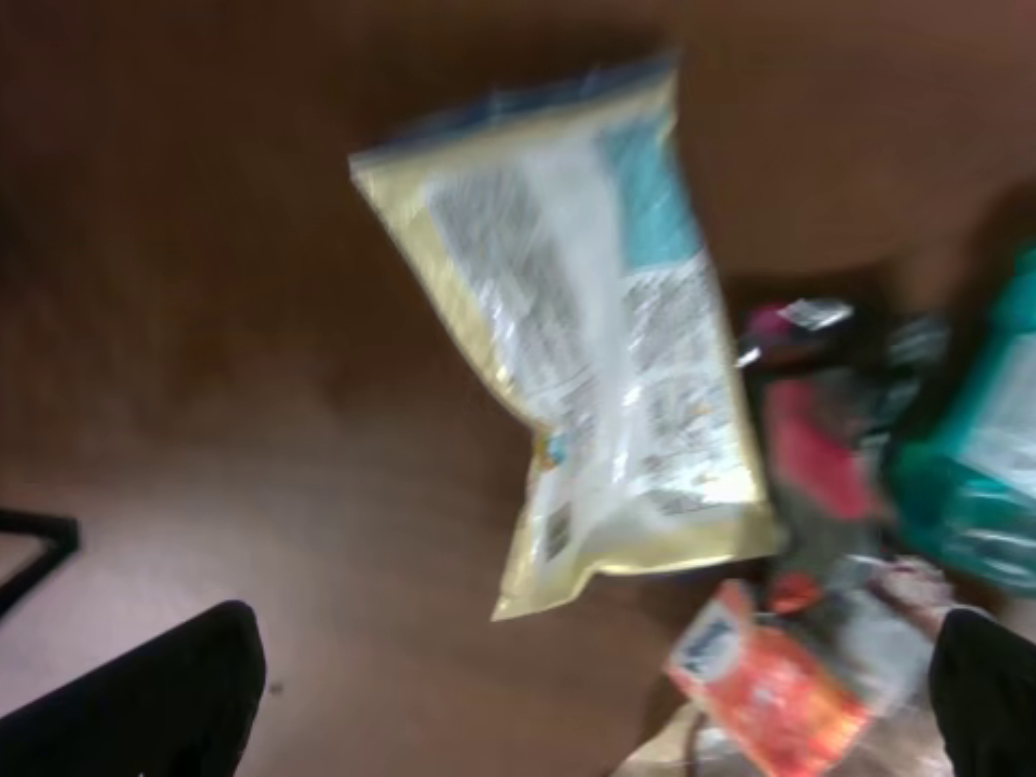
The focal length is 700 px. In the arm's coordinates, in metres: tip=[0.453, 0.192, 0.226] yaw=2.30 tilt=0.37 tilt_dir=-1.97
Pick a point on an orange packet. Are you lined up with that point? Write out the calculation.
Orange packet: pixel (741, 668)
Where the gripper would land: (677, 422)
Gap right in the picture ≈ 0.029 m
Gap up in the picture ≈ -0.100 m
Picture right, in the arm's axes = (cos(yaw), sin(yaw)) = (cos(2.30), sin(2.30)) = (-0.666, 0.746)
Picture up, in the arm's axes = (-sin(yaw), cos(yaw)) = (-0.746, -0.666)
Move = gap right × picture right + gap up × picture up = 0.029 × (-0.666, 0.746) + (-0.100) × (-0.746, -0.666) = (0.055, 0.088) m
Goal = tip + move = (0.453, 0.192) + (0.055, 0.088) = (0.508, 0.280) m
Length of the move = √(0.055² + 0.088²) = 0.104 m
Lined up (within 0.02 m)? 0.104 ≥ 0.02, so no
